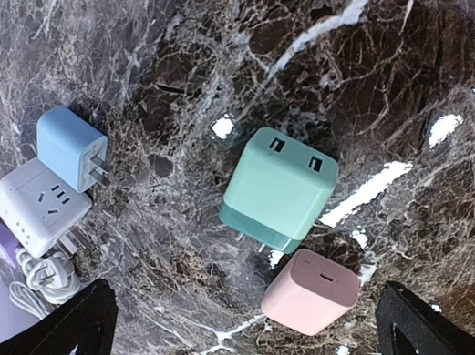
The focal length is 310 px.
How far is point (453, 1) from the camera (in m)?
0.09
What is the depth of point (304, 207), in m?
0.12
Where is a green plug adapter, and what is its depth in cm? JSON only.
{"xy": [280, 188], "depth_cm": 12.5}
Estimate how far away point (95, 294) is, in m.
0.08
